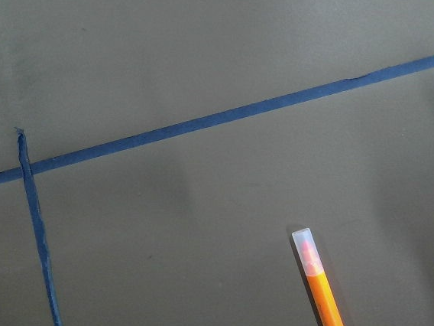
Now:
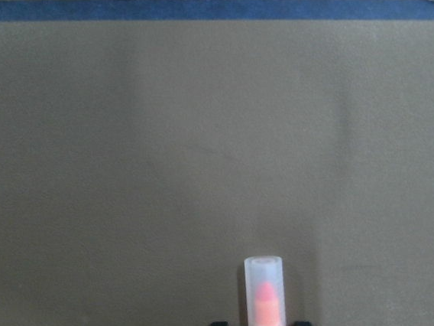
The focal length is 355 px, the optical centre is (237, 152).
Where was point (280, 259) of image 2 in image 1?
[308, 228]
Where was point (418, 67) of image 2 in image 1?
[351, 115]
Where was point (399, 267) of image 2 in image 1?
[368, 217]
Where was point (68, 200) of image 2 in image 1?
[195, 227]
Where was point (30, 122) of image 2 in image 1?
[165, 194]
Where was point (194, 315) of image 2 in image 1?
[273, 268]
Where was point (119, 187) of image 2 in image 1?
[219, 214]
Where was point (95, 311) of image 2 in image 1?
[224, 279]
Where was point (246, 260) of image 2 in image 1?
[292, 233]
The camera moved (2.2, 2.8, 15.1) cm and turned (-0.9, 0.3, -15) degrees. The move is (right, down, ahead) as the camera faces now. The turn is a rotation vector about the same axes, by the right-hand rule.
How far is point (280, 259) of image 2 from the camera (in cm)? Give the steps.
In image 1: (308, 228)
Lens distortion: small
Without the rotation = (308, 228) rotated by (0.9, -0.3, 15) degrees = (285, 238)
Disparity in y = 238 - 259 = -21 px
Pixels from centre = 238 - 152 = 86 px
Depth = (focal length * move down - pixels from centre * move ahead) / disparity = (355 * 2.8 - 86 * 15.1) / (-21) = (994 - 1298.6) / (-21) = -304.6 / (-21) = 14.5 cm
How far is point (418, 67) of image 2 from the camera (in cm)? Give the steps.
In image 1: (351, 115)
Lens distortion: small
Without the rotation = (351, 115) rotated by (0.9, -0.3, 15) degrees = (356, 140)
Disparity in y = 140 - 67 = 73 px
Pixels from centre = 140 - 152 = -12 px
Depth = (focal length * move down - pixels from centre * move ahead) / disparity = (355 * 2.8 - (-12) * 15.1) / 73 = (994 - (-181.2)) / 73 = 1175.2 / 73 = 16.1 cm
